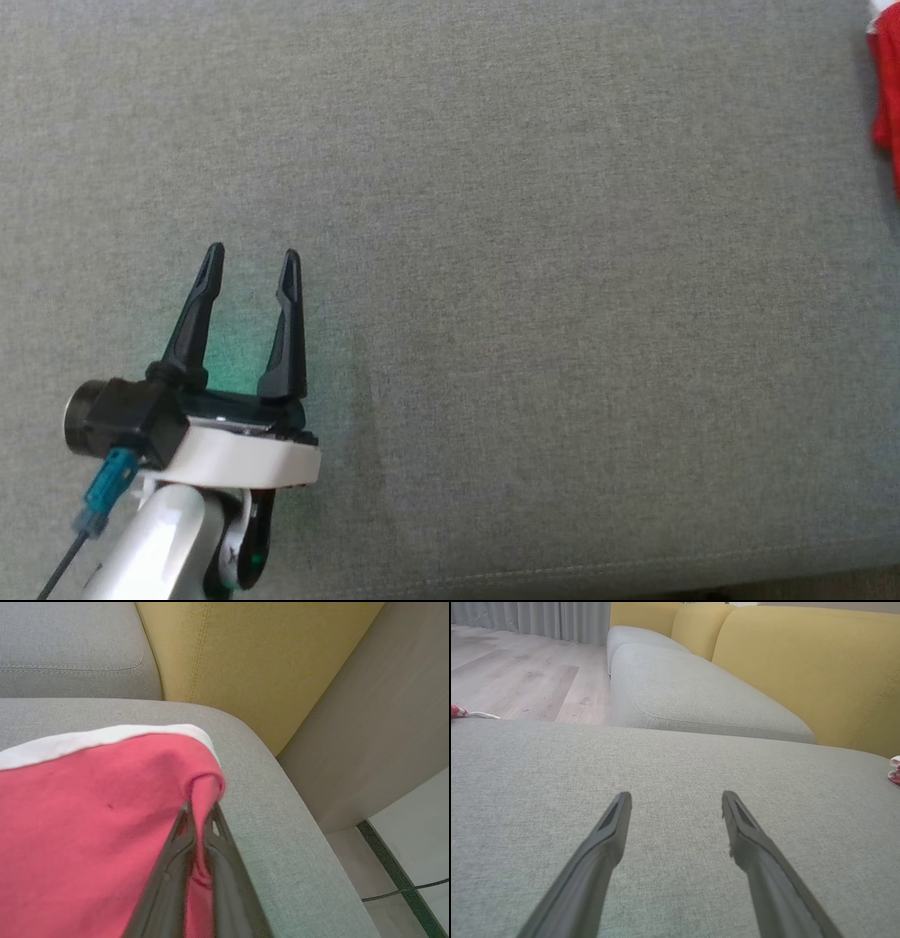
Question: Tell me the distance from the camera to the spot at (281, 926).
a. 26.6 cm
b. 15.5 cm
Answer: b

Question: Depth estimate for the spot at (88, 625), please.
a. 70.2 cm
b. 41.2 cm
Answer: b

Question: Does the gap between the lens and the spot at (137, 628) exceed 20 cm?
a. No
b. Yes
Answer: b

